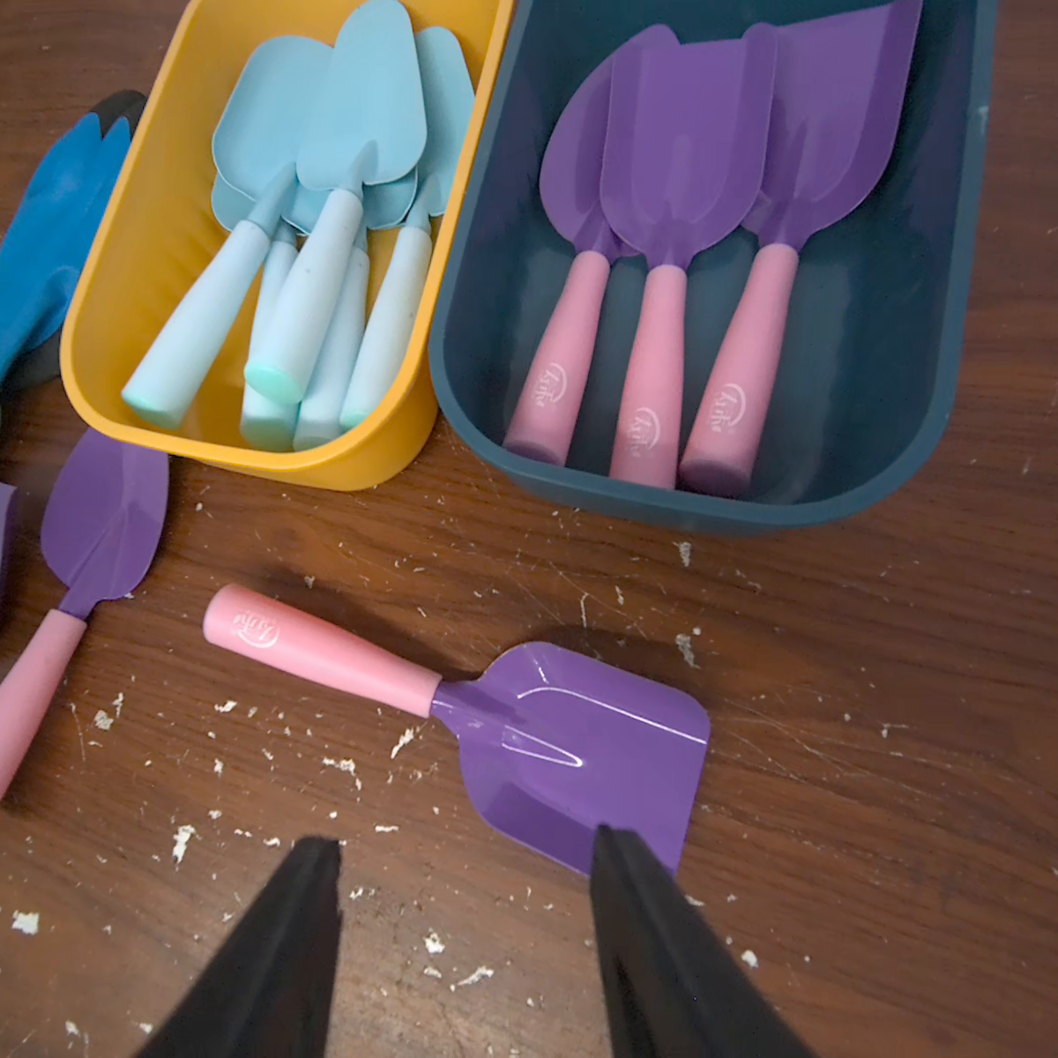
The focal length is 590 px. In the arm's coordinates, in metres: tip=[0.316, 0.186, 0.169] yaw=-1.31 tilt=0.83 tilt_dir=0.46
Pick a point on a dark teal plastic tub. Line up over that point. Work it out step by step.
Dark teal plastic tub: at (861, 406)
Where the gripper would land: (526, 807)
Offset right in the image: about 0.137 m
Offset up in the image: about 0.138 m
Image right, in the arm's axes = (cos(yaw), sin(yaw)) = (cos(-1.31), sin(-1.31)) = (0.258, -0.966)
Image up, in the arm's axes = (-sin(yaw), cos(yaw)) = (0.966, 0.258)
Move = offset right * image right + offset up * image up = 0.137 * (0.258, -0.966) + 0.138 * (0.966, 0.258) = (0.169, -0.097) m
Goal = tip + move = (0.316, 0.186) + (0.169, -0.097) = (0.485, 0.089) m
Length of the move = sqrt(0.169^2 + (-0.097)^2) = 0.195 m
Lined up before moving (within 0.02 m)? 0.195 >= 0.02, so no
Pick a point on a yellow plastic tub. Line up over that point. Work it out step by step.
Yellow plastic tub: at (162, 236)
Where the gripper would land: (526, 807)
Offset right in the image: about -0.163 m
Offset up in the image: about 0.239 m
Image right, in the arm's axes = (cos(yaw), sin(yaw)) = (cos(-1.31), sin(-1.31)) = (0.258, -0.966)
Image up, in the arm's axes = (-sin(yaw), cos(yaw)) = (0.966, 0.258)
Move = offset right * image right + offset up * image up = -0.163 * (0.258, -0.966) + 0.239 * (0.966, 0.258) = (0.189, 0.219) m
Goal = tip + move = (0.316, 0.186) + (0.189, 0.219) = (0.505, 0.405) m
Length of the move = sqrt(0.189^2 + 0.219^2) = 0.289 m
Lined up before moving (within 0.02 m)? 0.289 >= 0.02, so no
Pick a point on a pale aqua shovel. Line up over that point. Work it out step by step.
Pale aqua shovel: at (361, 141)
Where the gripper would land: (526, 807)
Offset right in the image: about -0.064 m
Offset up in the image: about 0.280 m
Image right, in the arm's axes = (cos(yaw), sin(yaw)) = (cos(-1.31), sin(-1.31)) = (0.258, -0.966)
Image up, in the arm's axes = (-sin(yaw), cos(yaw)) = (0.966, 0.258)
Move = offset right * image right + offset up * image up = -0.064 * (0.258, -0.966) + 0.280 * (0.966, 0.258) = (0.254, 0.134) m
Goal = tip + move = (0.316, 0.186) + (0.254, 0.134) = (0.570, 0.320) m
Length of the move = sqrt(0.254^2 + 0.134^2) = 0.287 m
Lined up before moving (within 0.02 m)? 0.287 >= 0.02, so no
